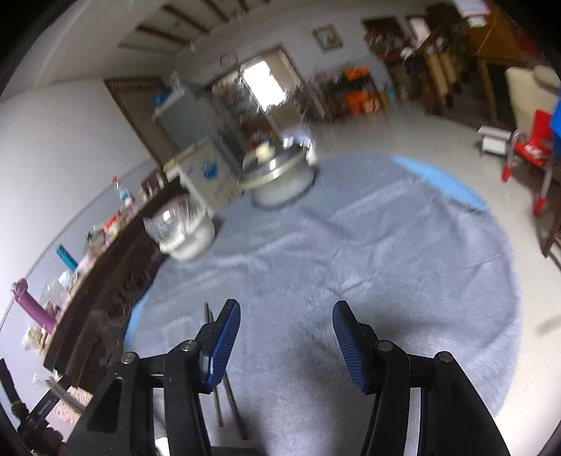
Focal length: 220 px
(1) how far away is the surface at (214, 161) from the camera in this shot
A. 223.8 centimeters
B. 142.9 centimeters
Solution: A
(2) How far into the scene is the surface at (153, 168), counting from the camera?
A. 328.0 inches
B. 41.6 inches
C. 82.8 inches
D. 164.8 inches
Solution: C
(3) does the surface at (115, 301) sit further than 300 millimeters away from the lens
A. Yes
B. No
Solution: A
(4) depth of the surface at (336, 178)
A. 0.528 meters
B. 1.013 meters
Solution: A
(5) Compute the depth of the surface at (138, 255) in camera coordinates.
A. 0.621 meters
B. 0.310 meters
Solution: A
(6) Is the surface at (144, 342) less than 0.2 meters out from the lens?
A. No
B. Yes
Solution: A
